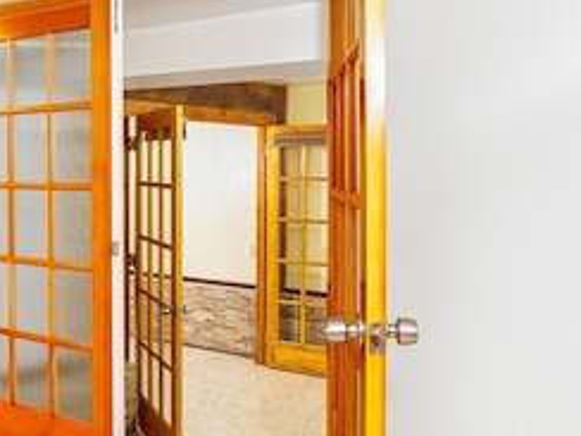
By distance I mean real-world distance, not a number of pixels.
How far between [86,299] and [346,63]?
167cm

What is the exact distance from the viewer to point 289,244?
572cm

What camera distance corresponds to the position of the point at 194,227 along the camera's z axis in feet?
20.9

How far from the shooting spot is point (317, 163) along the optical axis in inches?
222

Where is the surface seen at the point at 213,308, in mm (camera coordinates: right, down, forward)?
(-663, 742, 6103)

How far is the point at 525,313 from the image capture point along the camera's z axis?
2.27 m

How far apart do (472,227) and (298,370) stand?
11.4 ft

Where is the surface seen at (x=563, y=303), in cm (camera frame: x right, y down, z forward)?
(72, 23, 222)

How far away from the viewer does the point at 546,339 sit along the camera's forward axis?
2.25 metres

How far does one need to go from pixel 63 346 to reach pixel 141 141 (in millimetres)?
1094

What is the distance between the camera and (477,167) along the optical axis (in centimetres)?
230

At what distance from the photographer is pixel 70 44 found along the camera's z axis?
304 cm

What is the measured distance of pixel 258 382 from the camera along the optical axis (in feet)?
17.1

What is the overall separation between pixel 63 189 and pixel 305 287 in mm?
2835

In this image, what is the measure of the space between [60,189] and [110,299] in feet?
1.74

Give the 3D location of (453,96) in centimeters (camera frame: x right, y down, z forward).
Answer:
(46, -36, 232)

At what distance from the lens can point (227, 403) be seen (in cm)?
467

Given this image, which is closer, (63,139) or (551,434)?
(551,434)

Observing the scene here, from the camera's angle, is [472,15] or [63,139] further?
[63,139]

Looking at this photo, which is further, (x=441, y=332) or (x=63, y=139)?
(x=63, y=139)

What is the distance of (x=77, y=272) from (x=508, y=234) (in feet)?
5.58
